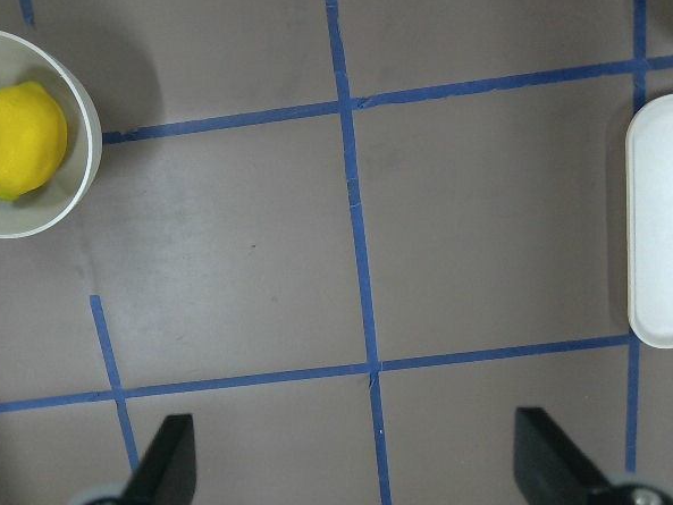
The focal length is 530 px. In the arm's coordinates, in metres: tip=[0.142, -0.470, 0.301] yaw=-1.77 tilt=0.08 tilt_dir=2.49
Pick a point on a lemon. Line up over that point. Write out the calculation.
Lemon: at (18, 133)
Spot straight below the gripper: (337, 236)
Gap right in the picture ≈ -0.232 m
Gap up in the picture ≈ 0.095 m
Picture right, in the arm's axes = (cos(yaw), sin(yaw)) = (cos(-1.77), sin(-1.77)) = (-0.198, -0.980)
Picture up, in the arm's axes = (-sin(yaw), cos(yaw)) = (0.980, -0.198)
Move = gap right * picture right + gap up * picture up = -0.232 * (-0.198, -0.980) + 0.095 * (0.980, -0.198) = (0.139, 0.209) m
Target = tip + move = (0.142, -0.470) + (0.139, 0.209) = (0.281, -0.261) m
Distance to move = sqrt(0.139^2 + 0.209^2) = 0.251 m
Lined up before moving (within 0.02 m)? 0.251 >= 0.02, so no
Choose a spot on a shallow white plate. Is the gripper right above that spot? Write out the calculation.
Shallow white plate: at (648, 141)
Spot straight below the gripper: (337, 236)
Gap right in the picture ≈ 0.256 m
Gap up in the picture ≈ 0.075 m
Picture right, in the arm's axes = (cos(yaw), sin(yaw)) = (cos(-1.77), sin(-1.77)) = (-0.198, -0.980)
Picture up, in the arm's axes = (-sin(yaw), cos(yaw)) = (0.980, -0.198)
Move = gap right * picture right + gap up * picture up = 0.256 * (-0.198, -0.980) + 0.075 * (0.980, -0.198) = (0.023, -0.266) m
Target = tip + move = (0.142, -0.470) + (0.023, -0.266) = (0.165, -0.736) m
Distance to move = sqrt(0.023^2 + (-0.266)^2) = 0.267 m
Lined up (within 0.02 m)? 0.267 >= 0.02, so no
